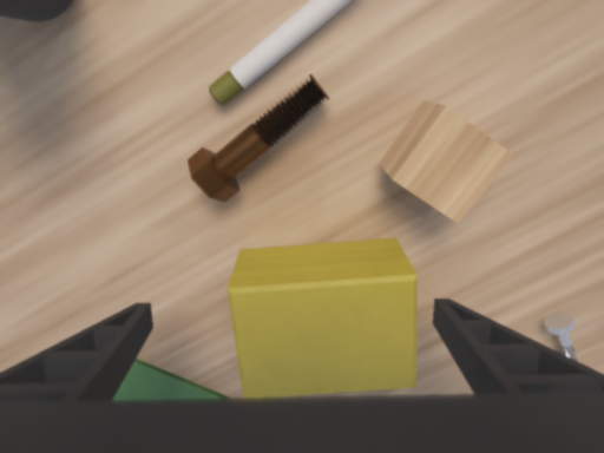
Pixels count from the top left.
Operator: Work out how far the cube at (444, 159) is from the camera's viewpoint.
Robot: 12.5 cm
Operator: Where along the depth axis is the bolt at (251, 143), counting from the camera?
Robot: 13.5 cm
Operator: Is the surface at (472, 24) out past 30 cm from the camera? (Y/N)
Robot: N
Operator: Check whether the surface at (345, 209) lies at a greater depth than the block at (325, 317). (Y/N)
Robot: Y
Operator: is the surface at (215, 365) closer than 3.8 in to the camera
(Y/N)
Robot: N
